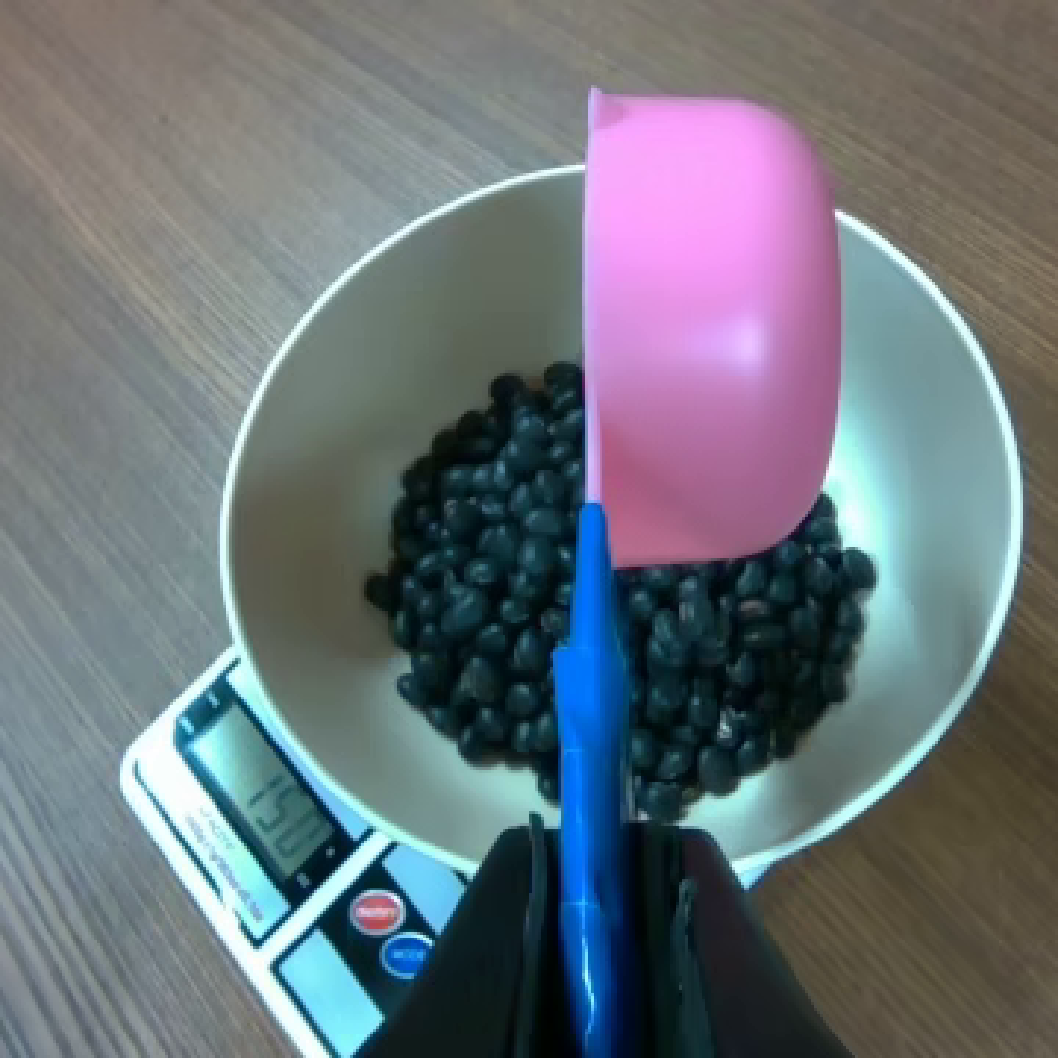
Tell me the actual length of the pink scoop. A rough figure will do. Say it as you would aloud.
sixty-six millimetres
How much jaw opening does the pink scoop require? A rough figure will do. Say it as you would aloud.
thirty-four millimetres
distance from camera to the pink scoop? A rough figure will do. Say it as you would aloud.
one hundred twenty-five millimetres
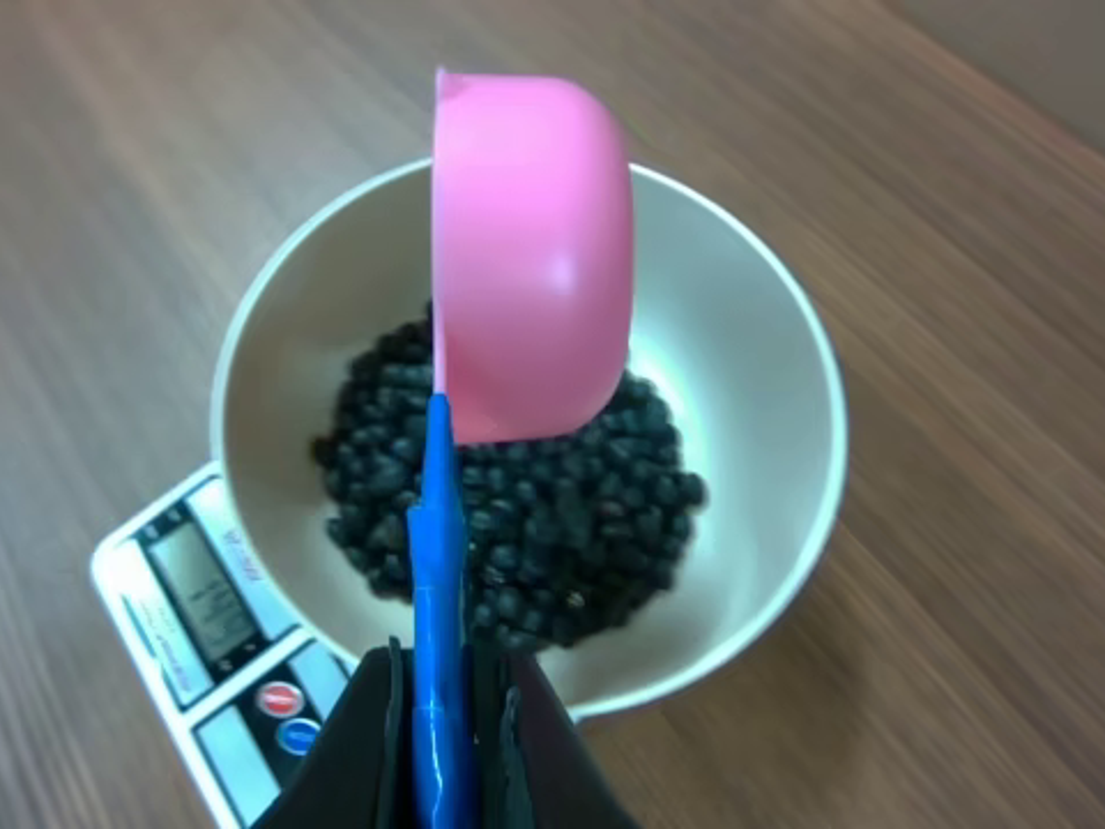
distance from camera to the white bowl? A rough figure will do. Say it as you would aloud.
two hundred thirty-four millimetres
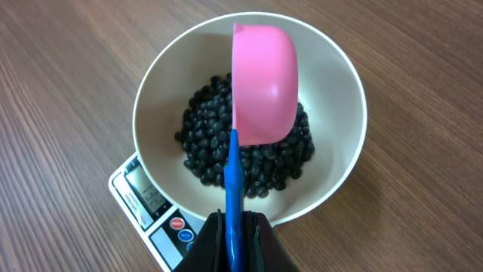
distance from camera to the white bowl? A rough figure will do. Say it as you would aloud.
two hundred twenty-one millimetres
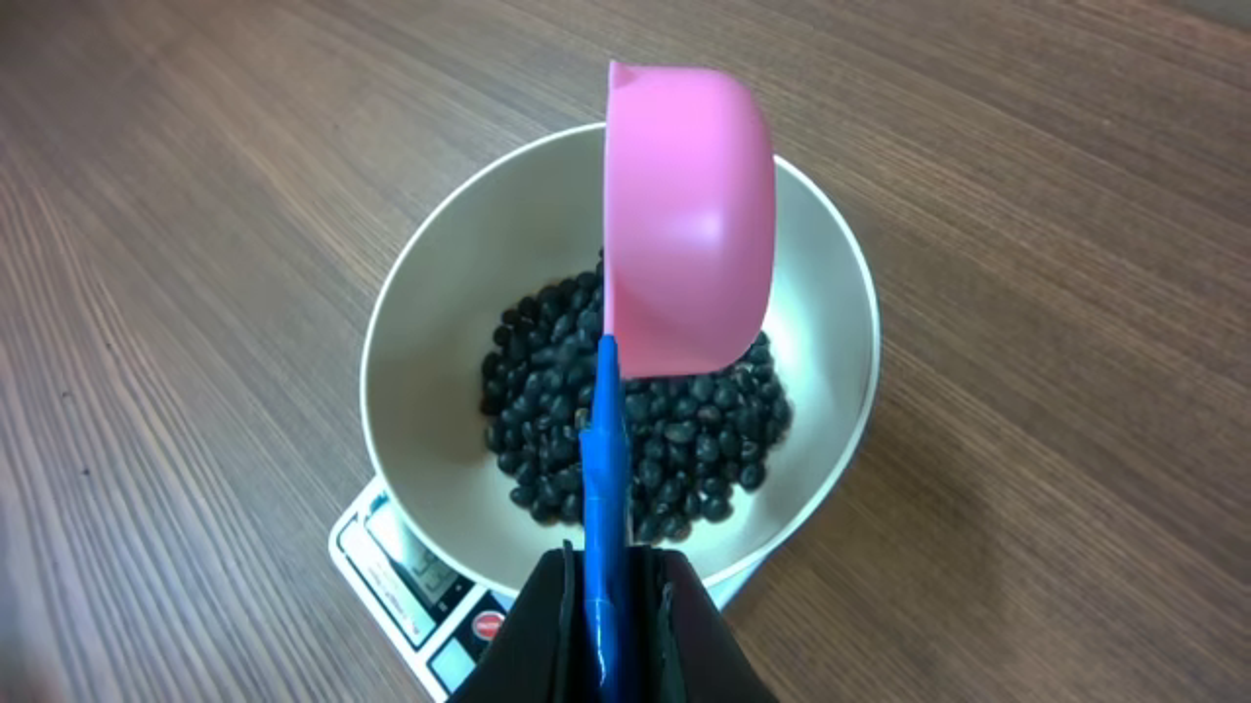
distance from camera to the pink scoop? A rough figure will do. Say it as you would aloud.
one hundred twenty-seven millimetres
